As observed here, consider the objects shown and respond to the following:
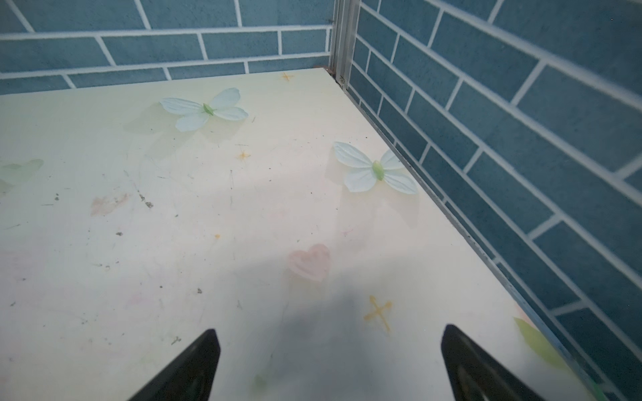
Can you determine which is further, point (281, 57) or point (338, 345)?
point (281, 57)

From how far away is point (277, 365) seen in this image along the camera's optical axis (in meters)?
0.156

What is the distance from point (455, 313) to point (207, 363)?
0.625 feet

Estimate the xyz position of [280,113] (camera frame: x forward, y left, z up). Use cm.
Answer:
(33.5, 6.2, 12.9)

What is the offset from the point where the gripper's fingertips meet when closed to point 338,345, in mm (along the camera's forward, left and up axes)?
(72, -12, -45)

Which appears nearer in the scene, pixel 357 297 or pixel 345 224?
pixel 357 297

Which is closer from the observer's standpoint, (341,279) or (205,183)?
(341,279)

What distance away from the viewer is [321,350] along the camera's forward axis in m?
0.164

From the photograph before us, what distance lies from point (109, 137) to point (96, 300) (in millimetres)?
197

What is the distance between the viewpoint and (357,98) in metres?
0.458

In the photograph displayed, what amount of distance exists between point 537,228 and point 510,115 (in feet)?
0.363

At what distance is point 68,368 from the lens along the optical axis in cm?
14.3

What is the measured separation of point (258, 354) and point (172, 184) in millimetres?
181

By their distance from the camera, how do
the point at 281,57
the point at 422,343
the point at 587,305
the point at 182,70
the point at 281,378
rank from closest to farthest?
the point at 281,378 < the point at 422,343 < the point at 587,305 < the point at 182,70 < the point at 281,57

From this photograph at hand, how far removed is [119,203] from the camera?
217mm

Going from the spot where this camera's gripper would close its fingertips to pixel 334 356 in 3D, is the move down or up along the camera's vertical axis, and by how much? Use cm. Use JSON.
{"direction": "down", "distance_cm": 5.1}

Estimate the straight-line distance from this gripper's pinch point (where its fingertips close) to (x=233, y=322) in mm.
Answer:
103

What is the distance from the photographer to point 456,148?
0.951ft

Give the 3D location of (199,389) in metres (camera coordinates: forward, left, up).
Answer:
(0.082, 0.045, -0.063)

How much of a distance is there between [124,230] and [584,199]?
0.401 metres

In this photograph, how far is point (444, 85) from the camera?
0.284 meters

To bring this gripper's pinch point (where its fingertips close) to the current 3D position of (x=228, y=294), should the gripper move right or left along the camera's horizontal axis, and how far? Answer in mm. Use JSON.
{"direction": "left", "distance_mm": 75}

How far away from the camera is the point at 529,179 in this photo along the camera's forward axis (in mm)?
225

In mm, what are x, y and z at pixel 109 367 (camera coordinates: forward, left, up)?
(145, 138, -97)

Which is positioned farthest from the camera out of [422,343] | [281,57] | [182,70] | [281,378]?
[281,57]

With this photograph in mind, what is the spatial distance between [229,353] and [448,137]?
32.5 cm

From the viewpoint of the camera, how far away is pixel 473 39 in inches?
9.49
